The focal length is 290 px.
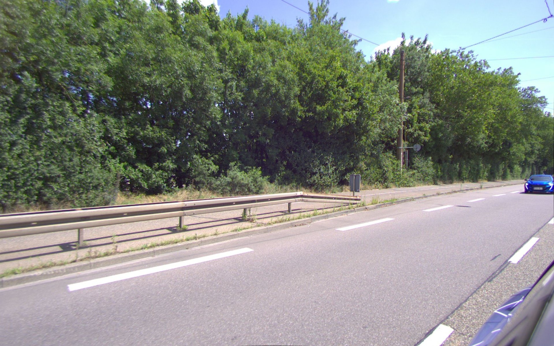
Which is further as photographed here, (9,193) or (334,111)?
(334,111)

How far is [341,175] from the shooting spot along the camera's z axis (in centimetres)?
1805

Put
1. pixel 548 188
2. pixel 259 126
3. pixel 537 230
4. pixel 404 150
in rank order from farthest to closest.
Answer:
pixel 404 150 → pixel 548 188 → pixel 259 126 → pixel 537 230

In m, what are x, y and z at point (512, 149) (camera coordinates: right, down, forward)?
(40.96, -3.27, 49.06)

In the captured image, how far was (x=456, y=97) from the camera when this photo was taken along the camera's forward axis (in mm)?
29821

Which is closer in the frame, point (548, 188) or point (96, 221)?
point (96, 221)

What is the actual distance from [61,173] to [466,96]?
3447cm

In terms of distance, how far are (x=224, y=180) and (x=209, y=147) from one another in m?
2.58

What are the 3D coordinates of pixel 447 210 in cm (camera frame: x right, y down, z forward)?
(685, 154, 1123)

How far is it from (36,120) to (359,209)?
34.9 feet

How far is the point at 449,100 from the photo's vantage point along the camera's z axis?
30.7 m

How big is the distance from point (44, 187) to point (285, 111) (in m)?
9.58

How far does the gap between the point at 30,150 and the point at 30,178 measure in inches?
27.4

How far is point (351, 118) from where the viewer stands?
672 inches

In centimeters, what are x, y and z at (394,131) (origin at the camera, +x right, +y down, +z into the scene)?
(1032, -313, 2437)

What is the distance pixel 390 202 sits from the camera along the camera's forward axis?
13703mm

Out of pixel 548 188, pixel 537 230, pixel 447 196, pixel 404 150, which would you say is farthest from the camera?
pixel 404 150

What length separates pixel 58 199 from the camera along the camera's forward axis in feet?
25.6

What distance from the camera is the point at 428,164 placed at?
28.5 m

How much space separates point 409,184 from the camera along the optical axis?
24971 millimetres

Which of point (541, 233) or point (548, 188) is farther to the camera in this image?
point (548, 188)

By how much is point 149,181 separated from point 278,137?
714 centimetres

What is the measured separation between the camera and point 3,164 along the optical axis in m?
6.84
